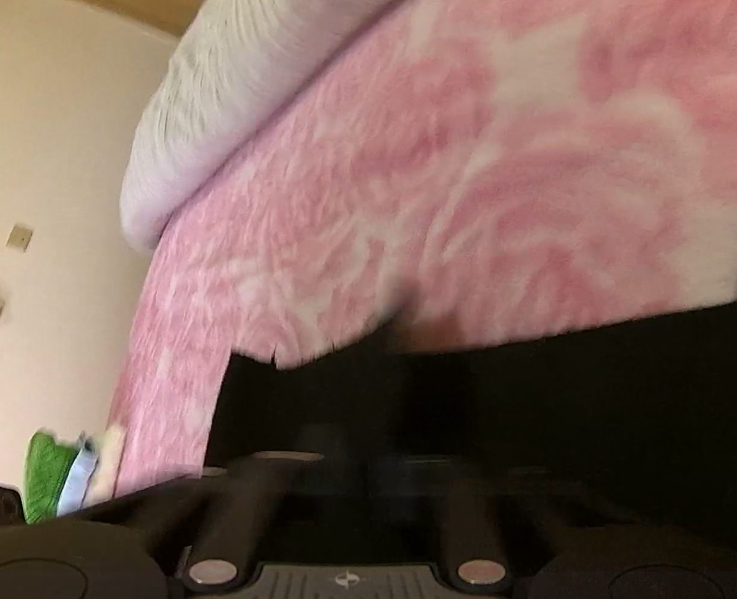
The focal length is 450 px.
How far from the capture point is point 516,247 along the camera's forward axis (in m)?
0.136

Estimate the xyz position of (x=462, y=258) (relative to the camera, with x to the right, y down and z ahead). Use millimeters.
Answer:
(33, -14, 154)

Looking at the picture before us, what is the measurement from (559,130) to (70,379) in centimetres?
190.1

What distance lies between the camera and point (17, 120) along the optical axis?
58.87 inches

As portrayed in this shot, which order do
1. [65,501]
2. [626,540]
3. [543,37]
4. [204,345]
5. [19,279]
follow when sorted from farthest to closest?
[19,279] → [65,501] → [204,345] → [543,37] → [626,540]

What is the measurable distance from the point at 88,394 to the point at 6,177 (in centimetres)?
104.2

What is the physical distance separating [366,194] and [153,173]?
1.874 ft

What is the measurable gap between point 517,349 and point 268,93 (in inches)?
15.86

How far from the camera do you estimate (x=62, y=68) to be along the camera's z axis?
5.418 feet

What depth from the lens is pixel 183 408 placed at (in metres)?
0.372

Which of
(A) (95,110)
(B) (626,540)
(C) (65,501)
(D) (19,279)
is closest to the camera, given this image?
(B) (626,540)

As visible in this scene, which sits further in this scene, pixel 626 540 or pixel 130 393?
pixel 130 393

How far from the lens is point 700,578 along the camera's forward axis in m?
0.043

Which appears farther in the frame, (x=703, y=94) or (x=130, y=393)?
(x=130, y=393)

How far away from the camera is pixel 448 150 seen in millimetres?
180

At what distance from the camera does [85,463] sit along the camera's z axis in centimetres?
61.1

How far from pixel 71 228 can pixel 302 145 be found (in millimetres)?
1788

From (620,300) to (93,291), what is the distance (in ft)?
6.450

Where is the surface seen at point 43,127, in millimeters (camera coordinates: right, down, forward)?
(-1487, -839, 1582)

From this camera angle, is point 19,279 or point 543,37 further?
point 19,279

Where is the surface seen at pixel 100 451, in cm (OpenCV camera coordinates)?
(-45.3, 25.1, 63.3)

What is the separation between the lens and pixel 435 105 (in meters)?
0.198

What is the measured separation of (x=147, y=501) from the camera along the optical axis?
0.072 meters
